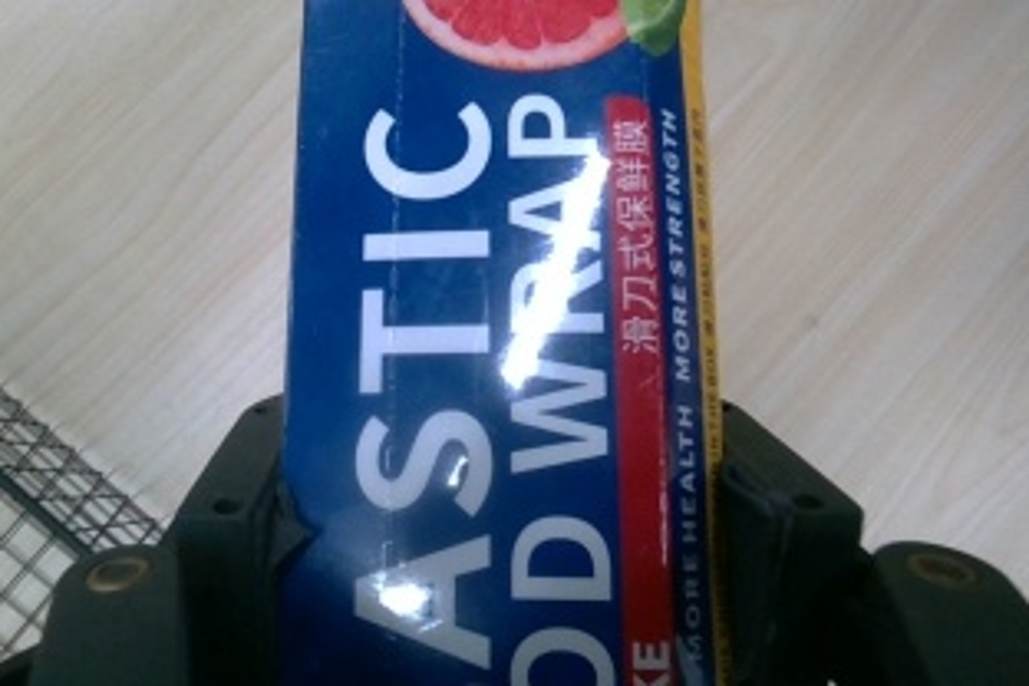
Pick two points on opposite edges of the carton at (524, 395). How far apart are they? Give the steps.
Physical size ≈ 4.8 cm
Edges: (285, 395), (714, 395)
Size in pixels = 714 - 285 = 429 px
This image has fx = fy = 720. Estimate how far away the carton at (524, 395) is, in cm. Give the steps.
Distance from the camera = focal length × physical size / size in pixels = 720 × 4.8 / 429 = 8.1 cm
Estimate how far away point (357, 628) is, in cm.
7.7
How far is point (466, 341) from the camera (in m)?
0.08
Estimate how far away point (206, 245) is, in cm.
26.7
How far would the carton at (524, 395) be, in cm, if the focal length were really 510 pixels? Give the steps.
Distance from the camera = focal length × physical size / size in pixels = 510 × 4.8 / 429 = 5.7 cm
